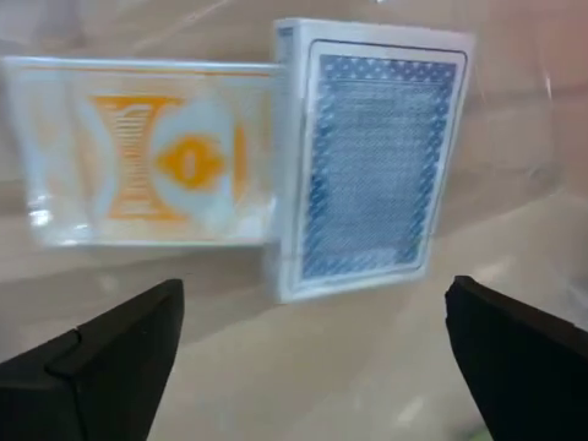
longest dimension the blue-backed card pack
Answer in inches.
Answer: approx. 3.7 in
Estimate depth: the blue-backed card pack. Answer in inches.
Answer: approx. 4.9 in
